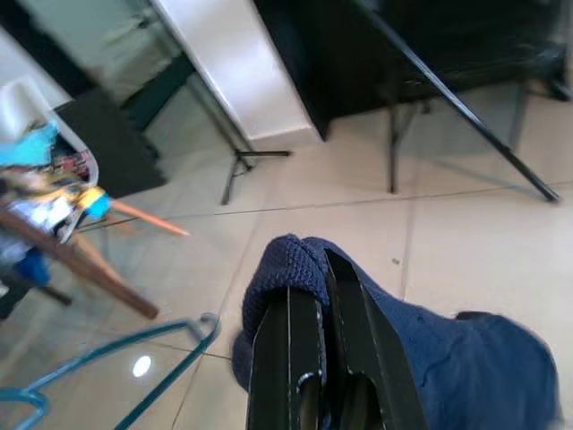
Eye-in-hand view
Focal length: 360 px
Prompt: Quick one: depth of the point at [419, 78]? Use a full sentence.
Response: From where the picture was taken, the point at [419, 78] is about 0.818 m away.

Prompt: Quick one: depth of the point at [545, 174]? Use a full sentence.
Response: From where the picture was taken, the point at [545, 174] is about 0.916 m away.

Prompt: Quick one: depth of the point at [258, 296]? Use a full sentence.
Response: From where the picture was taken, the point at [258, 296] is about 0.085 m away.

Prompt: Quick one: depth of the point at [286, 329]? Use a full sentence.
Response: From where the picture was taken, the point at [286, 329] is about 0.072 m away.

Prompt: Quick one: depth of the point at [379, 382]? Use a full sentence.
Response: From where the picture was taken, the point at [379, 382] is about 0.066 m away.

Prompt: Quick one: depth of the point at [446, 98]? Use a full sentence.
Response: From where the picture was taken, the point at [446, 98] is about 0.800 m away.

